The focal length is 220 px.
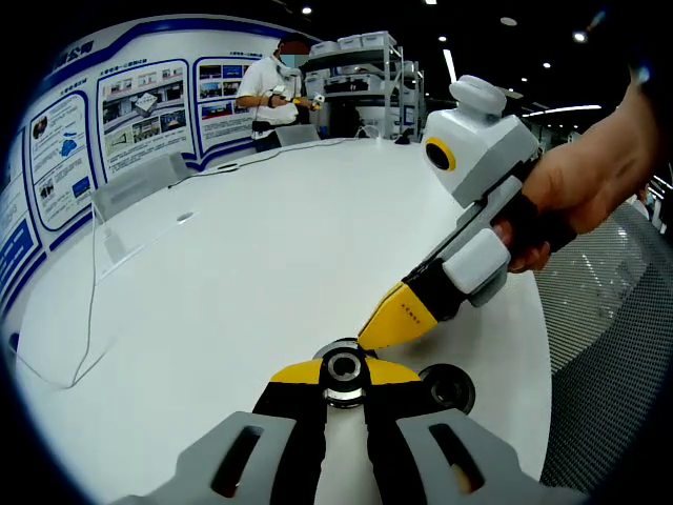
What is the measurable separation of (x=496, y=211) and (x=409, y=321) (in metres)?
0.074

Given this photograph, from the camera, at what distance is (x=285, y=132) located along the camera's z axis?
133.2cm

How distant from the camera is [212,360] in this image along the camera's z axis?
0.455ft

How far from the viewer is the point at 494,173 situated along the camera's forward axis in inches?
3.99

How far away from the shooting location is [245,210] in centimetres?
37.4

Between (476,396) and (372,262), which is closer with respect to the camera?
(476,396)

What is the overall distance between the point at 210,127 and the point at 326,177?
2.068 metres

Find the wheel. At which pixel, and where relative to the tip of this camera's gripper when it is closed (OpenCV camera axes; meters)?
(345,369), offset (-0.001, 0.010, 0.010)

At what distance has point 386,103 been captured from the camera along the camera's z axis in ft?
6.121

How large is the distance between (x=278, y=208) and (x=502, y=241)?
347mm

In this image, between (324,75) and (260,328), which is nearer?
(260,328)

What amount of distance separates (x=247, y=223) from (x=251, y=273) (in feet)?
0.443

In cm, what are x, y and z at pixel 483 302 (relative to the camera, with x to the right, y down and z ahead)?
(8.1, 2.5, 10.8)

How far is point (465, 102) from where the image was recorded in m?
0.100

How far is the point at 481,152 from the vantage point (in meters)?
0.097

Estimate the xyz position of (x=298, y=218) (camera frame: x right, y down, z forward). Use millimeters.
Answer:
(-68, -62, 335)

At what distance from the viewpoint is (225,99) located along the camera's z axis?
166.3 centimetres
